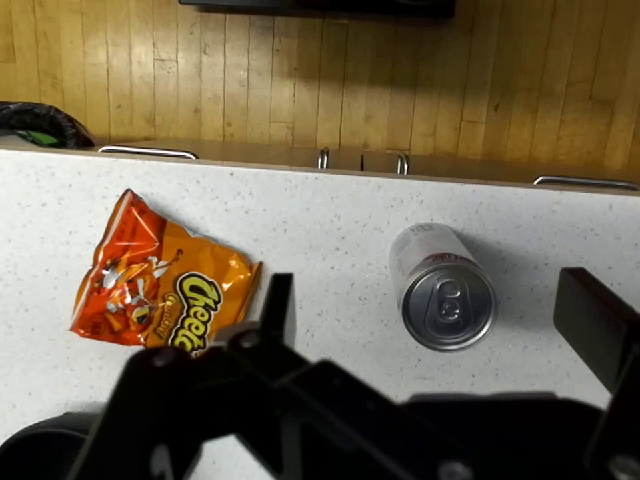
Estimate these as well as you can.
Question: Give me the depth of the can at pixel (441, 287). Give it in metres.
Answer: 0.268

Question: Give me the depth of the bowl at pixel (34, 451). Give it in metres.
Answer: 0.373

Question: Give me the depth of the spot at (590, 171). Give it in metres.
Answer: 1.194

Question: Give me the depth of the spot at (133, 210). Give it in metres.
Answer: 0.352

Question: Give me the depth of the spot at (129, 63). Give it in metres.
Answer: 1.237

Question: Give me the depth of the spot at (459, 136). Give it in metres.
Answer: 1.208

Question: Estimate the camera's range to the spot at (367, 450). Give it in metres.
Answer: 0.076

